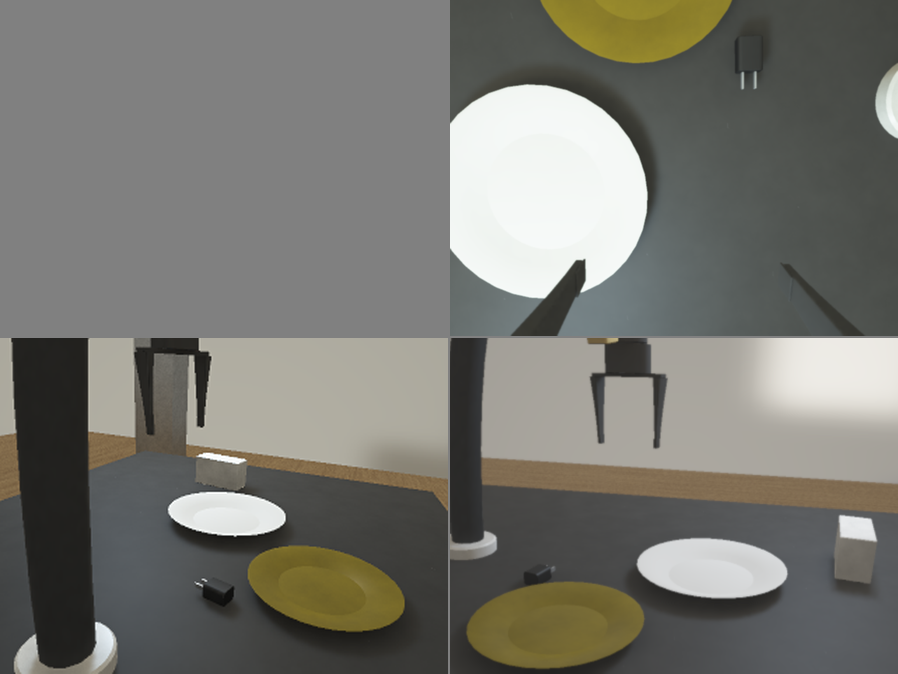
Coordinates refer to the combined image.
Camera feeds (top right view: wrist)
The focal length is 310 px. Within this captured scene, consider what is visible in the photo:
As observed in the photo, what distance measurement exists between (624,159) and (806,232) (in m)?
0.219

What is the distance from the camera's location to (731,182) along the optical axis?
1.127ft

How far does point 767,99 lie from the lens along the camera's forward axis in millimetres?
330

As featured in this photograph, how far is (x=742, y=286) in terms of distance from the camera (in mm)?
361

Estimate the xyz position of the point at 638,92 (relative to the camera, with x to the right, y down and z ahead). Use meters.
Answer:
(-0.038, -0.081, 0.331)

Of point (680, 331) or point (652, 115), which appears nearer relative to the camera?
point (652, 115)

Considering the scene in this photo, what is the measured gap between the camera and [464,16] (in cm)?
32.3

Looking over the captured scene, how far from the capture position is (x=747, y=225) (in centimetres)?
35.0

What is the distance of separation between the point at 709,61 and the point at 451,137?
27.9cm

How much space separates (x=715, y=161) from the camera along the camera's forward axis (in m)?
0.340

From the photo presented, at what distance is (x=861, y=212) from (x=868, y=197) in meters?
0.018

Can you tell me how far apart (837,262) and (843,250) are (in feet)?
0.048

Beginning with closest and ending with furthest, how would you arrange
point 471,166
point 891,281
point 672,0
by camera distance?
point 672,0
point 471,166
point 891,281

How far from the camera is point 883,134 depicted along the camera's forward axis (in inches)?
13.13

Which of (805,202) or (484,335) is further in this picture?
(484,335)

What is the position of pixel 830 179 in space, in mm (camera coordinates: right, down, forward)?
(173, 13, 341)

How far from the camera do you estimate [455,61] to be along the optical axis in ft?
1.080
